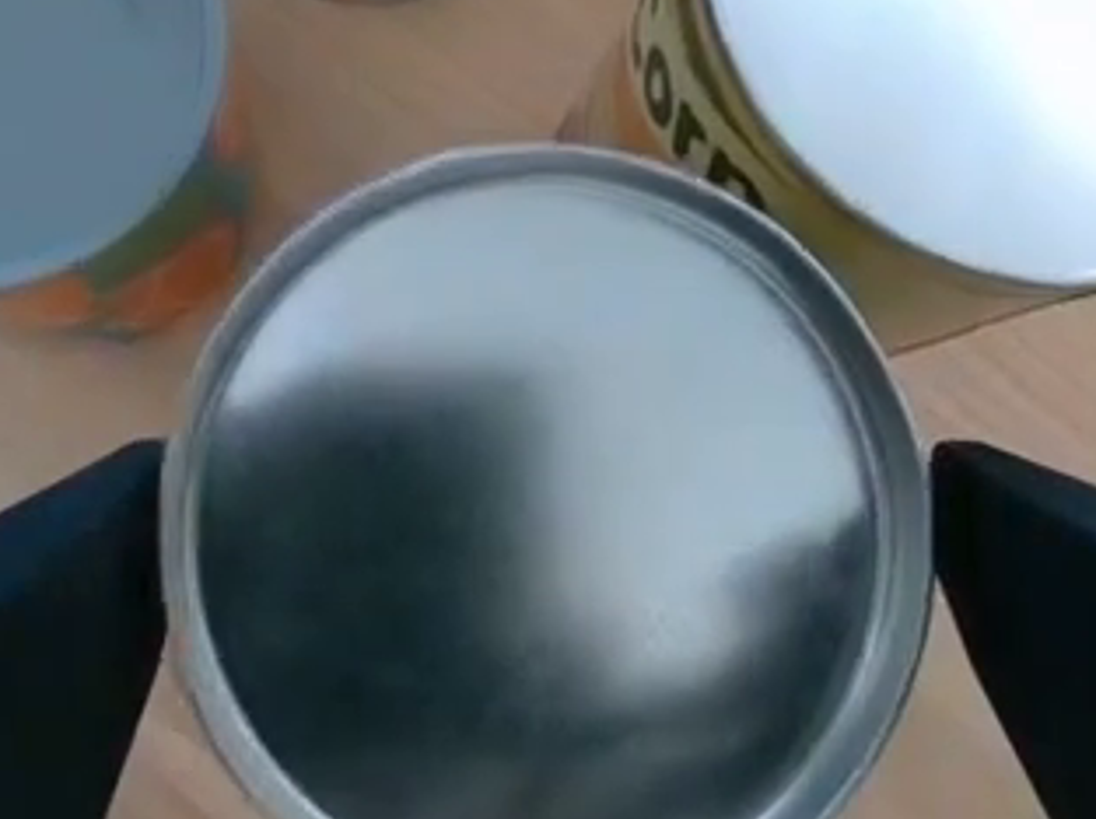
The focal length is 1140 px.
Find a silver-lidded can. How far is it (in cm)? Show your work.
Location: (544, 474)
Opposite edges: (162, 526), (929, 526)
Size in the image = 929 - 162 = 767 px
Actual size: about 6.6 cm
Distance = focal length * actual size / size in the image = 1140 * 6.6 / 767 = 9.8 cm
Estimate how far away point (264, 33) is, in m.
0.210
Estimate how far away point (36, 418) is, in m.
0.193
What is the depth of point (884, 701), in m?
0.095
